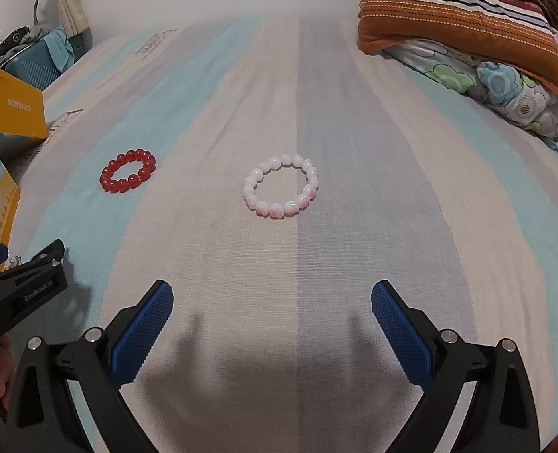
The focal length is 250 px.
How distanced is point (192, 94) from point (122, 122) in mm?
130

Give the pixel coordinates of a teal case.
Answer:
[34,63]

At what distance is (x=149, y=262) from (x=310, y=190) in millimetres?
146

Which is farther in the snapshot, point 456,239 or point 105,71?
point 105,71

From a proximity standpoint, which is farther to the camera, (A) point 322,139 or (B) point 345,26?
(B) point 345,26

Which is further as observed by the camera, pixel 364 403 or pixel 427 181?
pixel 427 181

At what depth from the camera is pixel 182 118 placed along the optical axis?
310 mm

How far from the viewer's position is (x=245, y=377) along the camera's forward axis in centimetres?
13.3

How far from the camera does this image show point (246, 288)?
0.551ft

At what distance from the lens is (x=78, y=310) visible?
146 mm

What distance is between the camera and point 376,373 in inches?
5.22

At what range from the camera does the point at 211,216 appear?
0.20 meters

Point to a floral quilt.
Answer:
(500, 84)

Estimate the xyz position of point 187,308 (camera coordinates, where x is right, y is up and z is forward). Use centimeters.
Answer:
(-6.4, -5.8, 15.7)

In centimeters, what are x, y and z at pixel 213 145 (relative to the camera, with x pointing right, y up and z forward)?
(-7.6, 9.2, 26.6)

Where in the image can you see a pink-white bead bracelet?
(281, 192)

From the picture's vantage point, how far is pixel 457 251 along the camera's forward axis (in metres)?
0.18

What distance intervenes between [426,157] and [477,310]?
7.71 inches

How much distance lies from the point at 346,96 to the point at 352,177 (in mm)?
212

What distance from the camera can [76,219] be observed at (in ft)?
0.65
